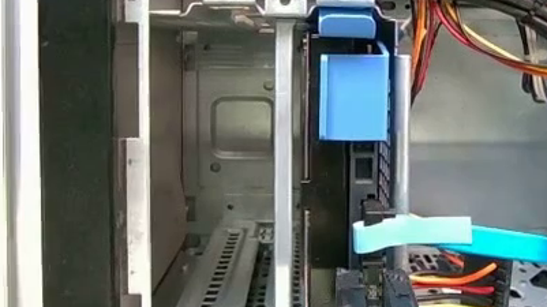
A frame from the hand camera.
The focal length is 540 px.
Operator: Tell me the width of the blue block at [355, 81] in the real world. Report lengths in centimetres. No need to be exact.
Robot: 2 cm
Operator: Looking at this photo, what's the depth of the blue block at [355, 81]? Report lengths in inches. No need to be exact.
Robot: 6 in
